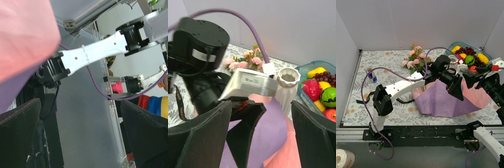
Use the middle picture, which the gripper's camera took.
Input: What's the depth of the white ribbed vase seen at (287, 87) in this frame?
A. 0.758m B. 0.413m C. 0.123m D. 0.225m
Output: B
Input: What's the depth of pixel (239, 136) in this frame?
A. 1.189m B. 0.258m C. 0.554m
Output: B
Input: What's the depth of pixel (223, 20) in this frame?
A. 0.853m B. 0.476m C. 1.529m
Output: A
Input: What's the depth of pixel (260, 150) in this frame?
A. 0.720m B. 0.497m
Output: B
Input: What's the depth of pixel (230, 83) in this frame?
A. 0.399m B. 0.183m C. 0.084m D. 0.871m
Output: B
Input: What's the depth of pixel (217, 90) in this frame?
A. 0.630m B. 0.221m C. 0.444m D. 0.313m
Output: B
